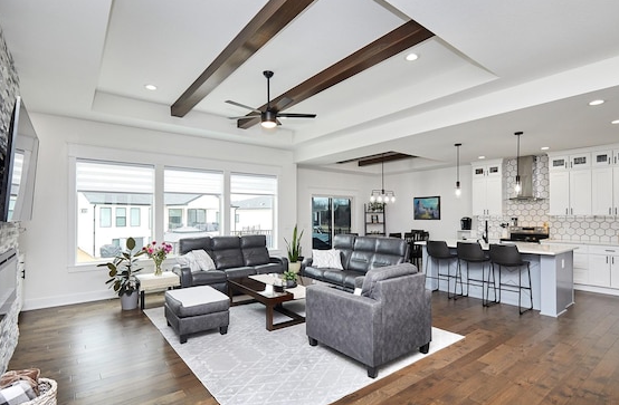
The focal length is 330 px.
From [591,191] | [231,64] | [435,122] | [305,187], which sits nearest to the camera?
[231,64]

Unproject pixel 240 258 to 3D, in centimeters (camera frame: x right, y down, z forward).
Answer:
(-130, 107, 632)

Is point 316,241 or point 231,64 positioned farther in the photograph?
point 316,241

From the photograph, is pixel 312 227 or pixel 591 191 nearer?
pixel 591 191

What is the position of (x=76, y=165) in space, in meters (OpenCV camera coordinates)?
(-3.84, -0.60, 5.59)

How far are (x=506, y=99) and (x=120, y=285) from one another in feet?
19.9

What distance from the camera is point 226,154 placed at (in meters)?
7.13

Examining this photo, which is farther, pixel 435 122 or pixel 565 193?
pixel 565 193

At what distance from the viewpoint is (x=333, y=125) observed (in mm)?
6251

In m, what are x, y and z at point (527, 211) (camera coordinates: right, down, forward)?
(4.93, 0.21, 7.32)

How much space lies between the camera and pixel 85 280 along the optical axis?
5.56m

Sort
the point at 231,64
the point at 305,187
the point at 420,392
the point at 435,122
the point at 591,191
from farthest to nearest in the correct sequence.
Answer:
the point at 305,187 → the point at 591,191 → the point at 435,122 → the point at 231,64 → the point at 420,392

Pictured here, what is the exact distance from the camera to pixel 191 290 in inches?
173

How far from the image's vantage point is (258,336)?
3866 mm

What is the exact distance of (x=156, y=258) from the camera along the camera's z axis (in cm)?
529

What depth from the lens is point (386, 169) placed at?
10174 mm

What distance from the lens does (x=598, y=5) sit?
2498 mm

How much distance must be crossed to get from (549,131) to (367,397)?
4.84m

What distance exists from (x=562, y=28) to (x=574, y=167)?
476cm

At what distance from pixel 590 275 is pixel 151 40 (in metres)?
7.92

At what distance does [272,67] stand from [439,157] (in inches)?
187

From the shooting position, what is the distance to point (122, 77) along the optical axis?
15.4ft

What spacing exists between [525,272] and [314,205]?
5660mm
